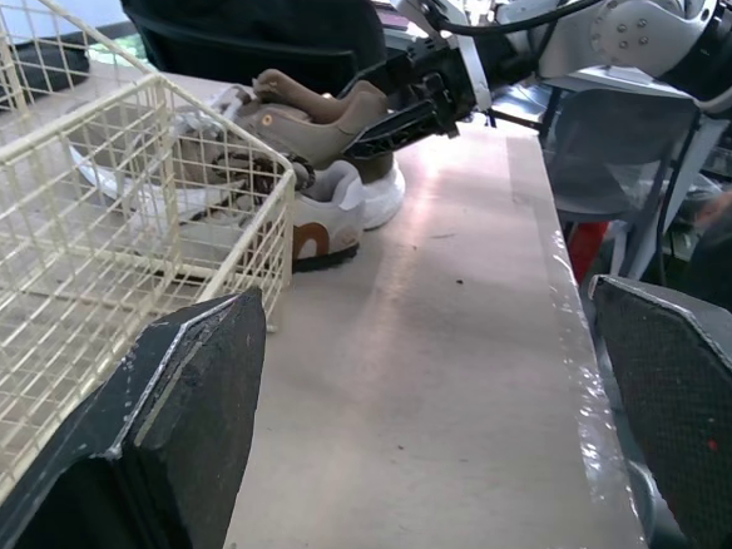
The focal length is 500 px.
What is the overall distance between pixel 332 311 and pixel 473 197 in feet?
0.734

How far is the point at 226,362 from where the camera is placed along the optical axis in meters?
0.076

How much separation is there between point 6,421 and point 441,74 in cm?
31.7

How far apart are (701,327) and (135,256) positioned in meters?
0.319

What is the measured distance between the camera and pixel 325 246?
1.152ft

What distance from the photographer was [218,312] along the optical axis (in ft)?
0.266

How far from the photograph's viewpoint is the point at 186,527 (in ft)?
0.204

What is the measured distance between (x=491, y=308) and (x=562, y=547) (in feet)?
0.533

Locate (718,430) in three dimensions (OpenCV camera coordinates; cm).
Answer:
(4.6, 2.1, 6.3)

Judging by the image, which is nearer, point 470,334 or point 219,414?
point 219,414

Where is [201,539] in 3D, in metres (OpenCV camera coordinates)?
(-0.022, 0.035, 0.066)

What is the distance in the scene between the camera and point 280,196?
24.8 centimetres

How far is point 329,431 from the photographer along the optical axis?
0.249 meters

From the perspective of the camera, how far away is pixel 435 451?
24.6cm

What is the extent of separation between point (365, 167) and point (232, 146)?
13.3 centimetres

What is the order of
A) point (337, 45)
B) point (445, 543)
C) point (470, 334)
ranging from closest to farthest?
point (445, 543)
point (470, 334)
point (337, 45)

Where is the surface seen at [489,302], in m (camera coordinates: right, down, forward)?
(0.088, 0.020, 0.349)

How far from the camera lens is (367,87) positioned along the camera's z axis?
36.6cm

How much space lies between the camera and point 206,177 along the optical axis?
301 millimetres

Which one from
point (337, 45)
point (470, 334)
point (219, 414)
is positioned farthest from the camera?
point (337, 45)

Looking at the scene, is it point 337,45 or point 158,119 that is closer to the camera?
point 158,119

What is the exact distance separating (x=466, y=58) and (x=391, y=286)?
0.162 meters

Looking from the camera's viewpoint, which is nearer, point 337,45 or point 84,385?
point 84,385
